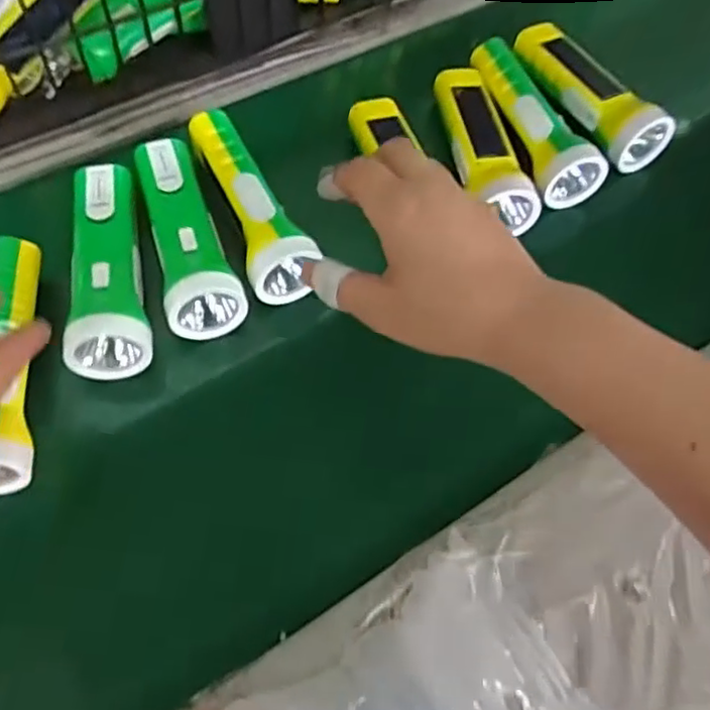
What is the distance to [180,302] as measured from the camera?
0.428m

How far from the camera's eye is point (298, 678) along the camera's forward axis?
0.352 metres

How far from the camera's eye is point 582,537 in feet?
1.302

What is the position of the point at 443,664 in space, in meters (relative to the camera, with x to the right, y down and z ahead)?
(0.049, 0.170, 0.359)

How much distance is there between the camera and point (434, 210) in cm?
30.3

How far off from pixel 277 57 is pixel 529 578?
0.488 meters

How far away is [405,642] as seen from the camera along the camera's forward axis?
0.362 metres

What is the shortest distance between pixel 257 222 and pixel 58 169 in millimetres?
209

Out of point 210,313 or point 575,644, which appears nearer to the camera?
point 575,644

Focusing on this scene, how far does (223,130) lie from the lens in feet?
1.628

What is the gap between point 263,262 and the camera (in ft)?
1.457

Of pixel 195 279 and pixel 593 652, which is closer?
pixel 593 652

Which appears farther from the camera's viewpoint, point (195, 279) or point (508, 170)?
point (508, 170)

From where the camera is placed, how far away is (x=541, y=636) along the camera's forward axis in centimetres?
37.0

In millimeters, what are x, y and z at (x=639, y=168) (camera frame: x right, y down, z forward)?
(245, -160, 560)

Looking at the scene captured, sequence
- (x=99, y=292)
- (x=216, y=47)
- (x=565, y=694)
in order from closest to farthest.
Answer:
(x=565, y=694), (x=99, y=292), (x=216, y=47)

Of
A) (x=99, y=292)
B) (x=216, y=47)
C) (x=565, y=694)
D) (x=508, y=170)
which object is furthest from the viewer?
(x=216, y=47)

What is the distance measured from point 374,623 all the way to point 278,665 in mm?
57

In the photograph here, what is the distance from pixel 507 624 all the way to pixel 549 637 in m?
0.025

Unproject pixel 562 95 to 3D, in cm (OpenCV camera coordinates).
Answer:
(18.2, -22.9, 57.4)

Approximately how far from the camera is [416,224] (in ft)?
0.973

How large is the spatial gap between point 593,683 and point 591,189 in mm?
360

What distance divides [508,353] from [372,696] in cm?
20.4
